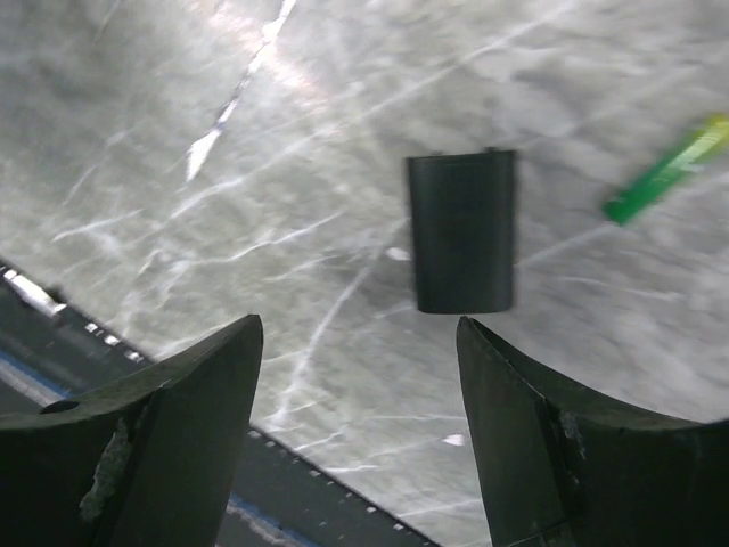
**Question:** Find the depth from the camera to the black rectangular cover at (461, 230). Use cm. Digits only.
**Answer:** 16.9

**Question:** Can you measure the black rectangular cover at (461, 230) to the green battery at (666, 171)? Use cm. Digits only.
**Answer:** 6.9

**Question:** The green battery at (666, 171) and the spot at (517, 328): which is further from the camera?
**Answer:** spot at (517, 328)

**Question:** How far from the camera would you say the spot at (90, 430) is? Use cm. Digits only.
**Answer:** 6.1

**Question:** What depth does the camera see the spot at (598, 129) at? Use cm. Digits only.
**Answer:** 14.9

